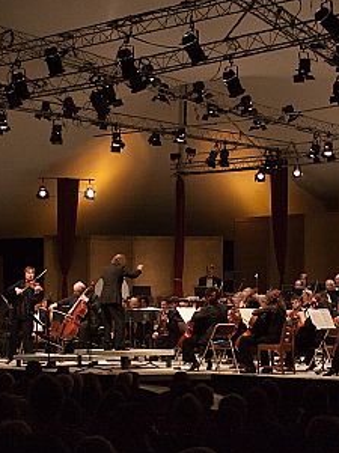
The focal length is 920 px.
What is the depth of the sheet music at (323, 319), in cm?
1136.7
